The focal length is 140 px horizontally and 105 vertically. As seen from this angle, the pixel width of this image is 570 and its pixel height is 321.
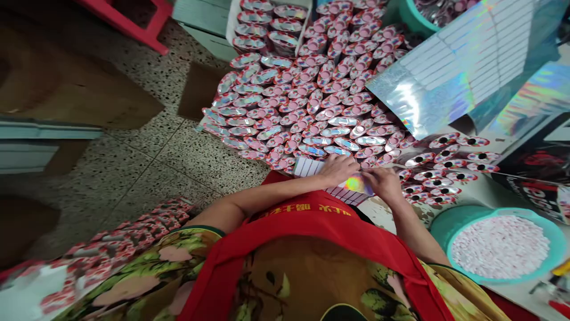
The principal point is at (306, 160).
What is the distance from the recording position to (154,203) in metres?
1.34

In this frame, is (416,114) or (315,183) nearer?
(315,183)

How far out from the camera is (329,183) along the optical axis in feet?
1.08

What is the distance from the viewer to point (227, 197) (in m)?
0.27

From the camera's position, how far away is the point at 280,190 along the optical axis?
0.30 meters

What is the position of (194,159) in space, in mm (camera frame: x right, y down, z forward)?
(-954, -7, 1190)

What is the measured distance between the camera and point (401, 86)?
0.34 metres

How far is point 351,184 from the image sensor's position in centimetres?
40.8

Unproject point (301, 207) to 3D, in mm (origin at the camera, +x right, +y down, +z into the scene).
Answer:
(-9, 130, 289)

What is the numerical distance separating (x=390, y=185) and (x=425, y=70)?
1.178 ft

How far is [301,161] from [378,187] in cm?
21.9

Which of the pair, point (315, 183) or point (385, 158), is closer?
point (315, 183)

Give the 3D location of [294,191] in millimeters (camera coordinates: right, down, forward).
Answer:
(-25, 89, 307)

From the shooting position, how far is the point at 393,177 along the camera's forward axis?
1.131 ft

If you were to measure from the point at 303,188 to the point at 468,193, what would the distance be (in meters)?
0.62

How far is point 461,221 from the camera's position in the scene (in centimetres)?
41.2

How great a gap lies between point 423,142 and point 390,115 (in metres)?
0.16

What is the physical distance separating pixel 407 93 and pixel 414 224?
399mm

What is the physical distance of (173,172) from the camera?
4.071 feet

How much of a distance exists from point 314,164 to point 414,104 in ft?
1.05
